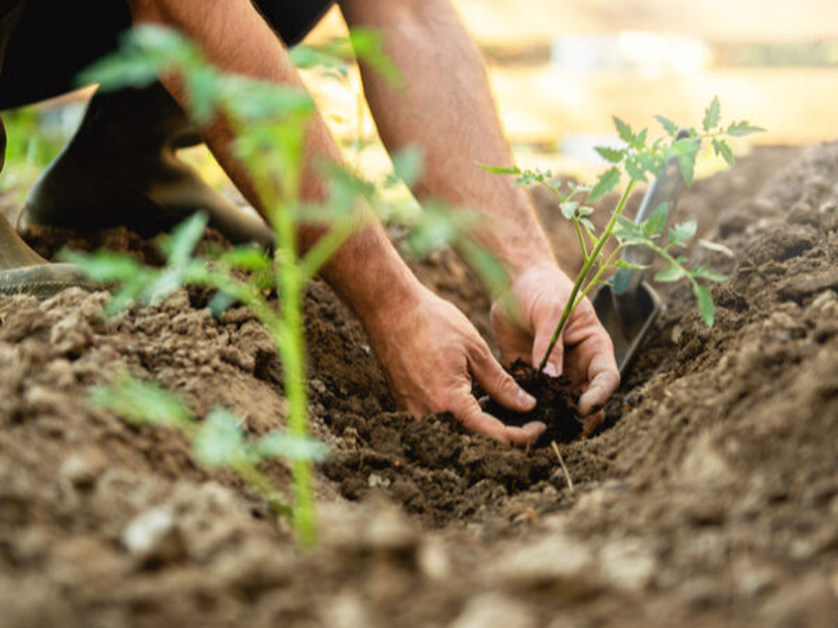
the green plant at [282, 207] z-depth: 702 mm
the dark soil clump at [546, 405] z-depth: 1027 mm
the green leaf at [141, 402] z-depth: 718 mm
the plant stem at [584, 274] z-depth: 967 mm
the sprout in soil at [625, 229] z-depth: 906 mm
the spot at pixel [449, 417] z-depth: 984 mm
